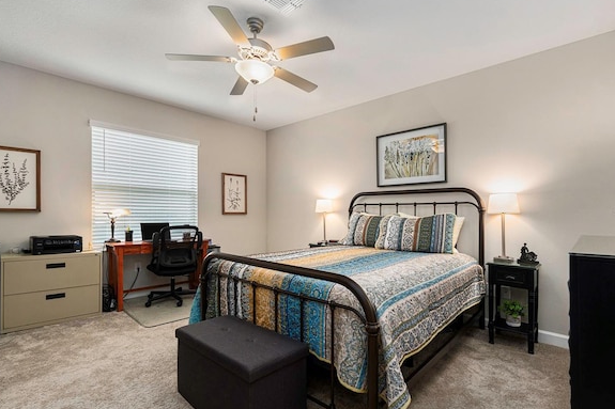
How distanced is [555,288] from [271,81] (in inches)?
144

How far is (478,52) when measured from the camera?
2.94 metres

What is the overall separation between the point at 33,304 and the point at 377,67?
4.28 meters

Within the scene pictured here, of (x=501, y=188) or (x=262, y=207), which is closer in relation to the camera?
(x=501, y=188)

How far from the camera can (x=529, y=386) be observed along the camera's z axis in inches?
80.2

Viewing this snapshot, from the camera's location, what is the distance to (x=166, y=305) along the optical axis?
12.6 ft

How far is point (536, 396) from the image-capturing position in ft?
6.27

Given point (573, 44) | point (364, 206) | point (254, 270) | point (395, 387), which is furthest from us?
point (364, 206)

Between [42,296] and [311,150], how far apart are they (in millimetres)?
3843

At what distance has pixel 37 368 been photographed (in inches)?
88.9

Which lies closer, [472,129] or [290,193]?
[472,129]

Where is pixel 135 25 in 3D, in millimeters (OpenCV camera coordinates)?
(-1434, -1494, 2567)

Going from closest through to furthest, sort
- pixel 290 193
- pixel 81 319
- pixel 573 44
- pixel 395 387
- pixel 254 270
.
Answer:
pixel 395 387 < pixel 254 270 < pixel 573 44 < pixel 81 319 < pixel 290 193

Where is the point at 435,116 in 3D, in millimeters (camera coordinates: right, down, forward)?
(1518, -1035, 3603)

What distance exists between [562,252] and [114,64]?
483 centimetres

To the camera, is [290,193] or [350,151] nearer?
[350,151]

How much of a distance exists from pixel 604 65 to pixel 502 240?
5.65 ft

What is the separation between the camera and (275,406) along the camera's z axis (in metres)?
1.50

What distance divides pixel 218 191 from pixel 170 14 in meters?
2.97

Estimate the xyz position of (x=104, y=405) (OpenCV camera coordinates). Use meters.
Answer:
(-1.24, 1.23, 1.83)

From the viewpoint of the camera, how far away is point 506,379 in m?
2.12

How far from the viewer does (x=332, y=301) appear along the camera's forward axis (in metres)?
1.63

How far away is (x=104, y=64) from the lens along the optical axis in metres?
3.26
